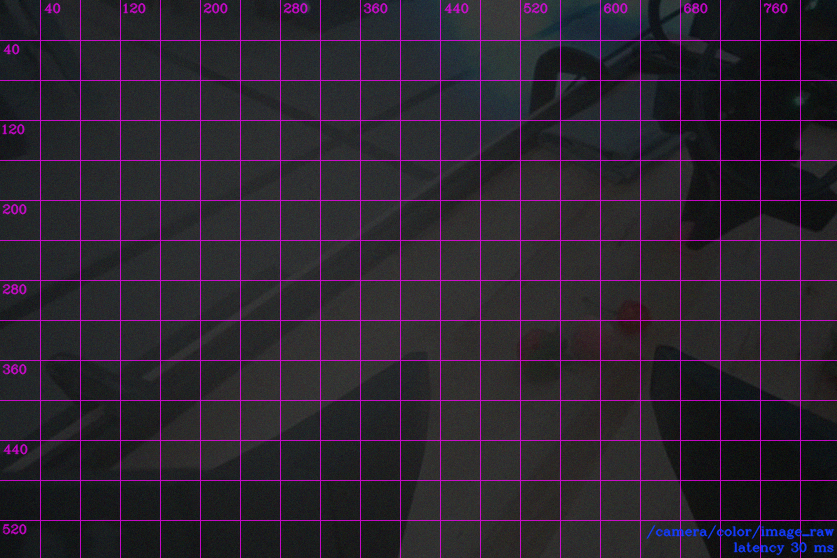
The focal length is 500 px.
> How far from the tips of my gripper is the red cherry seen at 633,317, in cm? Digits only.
26.9
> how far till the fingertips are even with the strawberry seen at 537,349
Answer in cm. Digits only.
19.5
